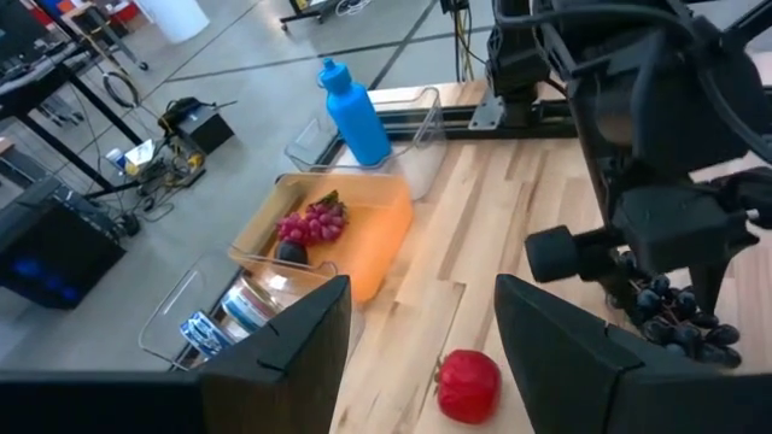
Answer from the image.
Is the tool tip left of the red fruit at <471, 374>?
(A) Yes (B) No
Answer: A
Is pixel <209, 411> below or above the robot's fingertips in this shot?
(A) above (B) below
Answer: B
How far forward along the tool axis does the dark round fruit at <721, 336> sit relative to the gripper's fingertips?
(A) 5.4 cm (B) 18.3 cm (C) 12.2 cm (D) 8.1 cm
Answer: B
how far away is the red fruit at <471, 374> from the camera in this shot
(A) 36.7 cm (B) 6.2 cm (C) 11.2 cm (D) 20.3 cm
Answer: A
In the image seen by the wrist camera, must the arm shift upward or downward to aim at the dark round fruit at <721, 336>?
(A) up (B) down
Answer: B
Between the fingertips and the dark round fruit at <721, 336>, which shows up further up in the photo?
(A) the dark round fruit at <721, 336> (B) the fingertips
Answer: B
